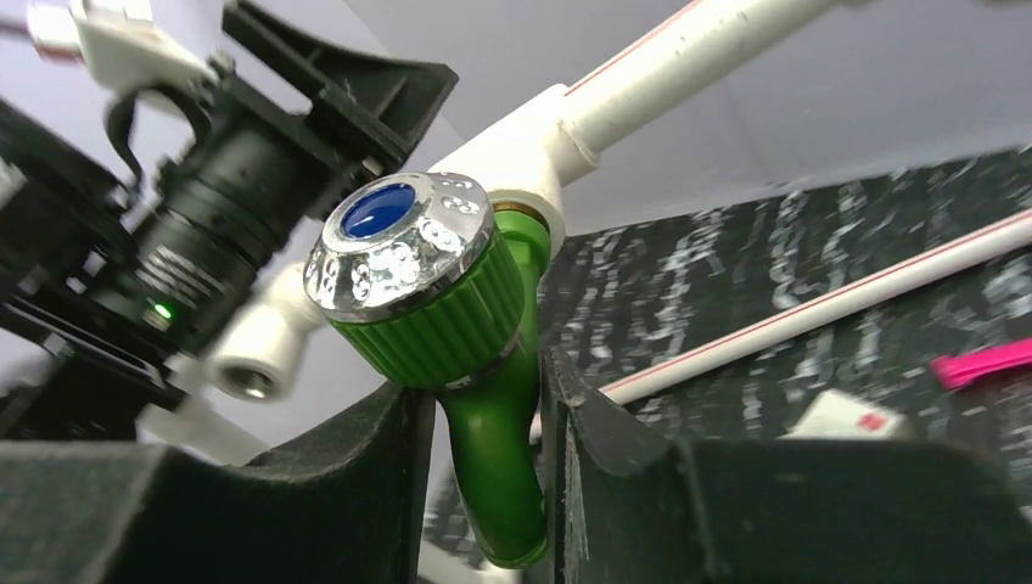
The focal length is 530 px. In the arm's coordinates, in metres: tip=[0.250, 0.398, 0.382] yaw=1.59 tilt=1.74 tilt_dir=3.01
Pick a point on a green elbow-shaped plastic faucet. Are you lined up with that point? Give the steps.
Green elbow-shaped plastic faucet: pixel (427, 262)
Going straight down, the gripper lands: below the image
Error right in the image ≈ 0.030 m
Error up in the image ≈ -0.036 m (as if seen from straight overhead; perspective puts the point's pixel above the landing spot)
Image right, in the arm's axes = (cos(yaw), sin(yaw)) = (cos(1.59), sin(1.59)) = (-0.019, 1.000)
Image up, in the arm's axes = (-sin(yaw), cos(yaw)) = (-1.000, -0.019)
Move = error right × image right + error up × image up = 0.030 × (-0.019, 1.000) + (-0.036) × (-1.000, -0.019) = (0.035, 0.031) m
Goal = tip + move = (0.250, 0.398) + (0.035, 0.031) = (0.285, 0.429) m
Distance to move = √(0.035² + 0.031²) = 0.047 m
Lined up (within 0.02 m)? 0.047 ≥ 0.02, so no
